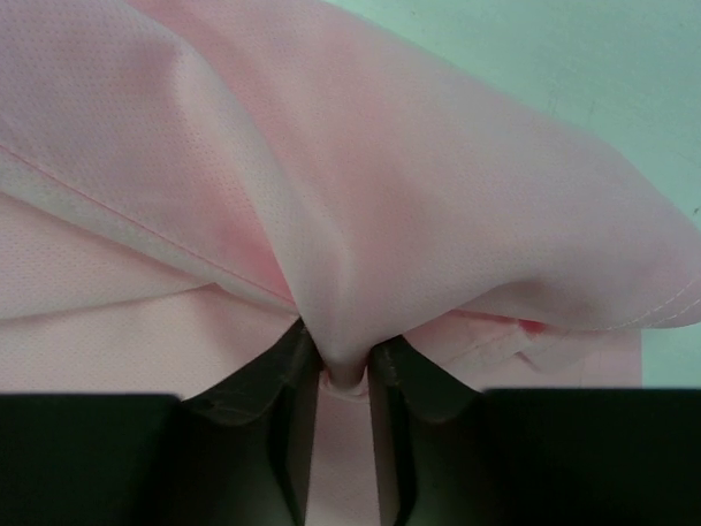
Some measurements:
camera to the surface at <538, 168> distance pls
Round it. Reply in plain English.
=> It's roughly 13 cm from the lens.
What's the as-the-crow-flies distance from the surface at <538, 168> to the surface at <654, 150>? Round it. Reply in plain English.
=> ~7 cm
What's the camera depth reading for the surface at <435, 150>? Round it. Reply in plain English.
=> 13 cm, roughly.
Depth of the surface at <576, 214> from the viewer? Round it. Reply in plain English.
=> 12 cm or so.
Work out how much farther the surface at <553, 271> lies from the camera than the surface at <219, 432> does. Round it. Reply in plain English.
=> The surface at <553, 271> is farther by 8 cm.
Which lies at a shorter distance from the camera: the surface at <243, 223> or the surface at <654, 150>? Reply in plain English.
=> Going with the surface at <243, 223>.
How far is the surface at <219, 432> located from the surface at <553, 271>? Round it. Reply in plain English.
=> They're about 10 cm apart.
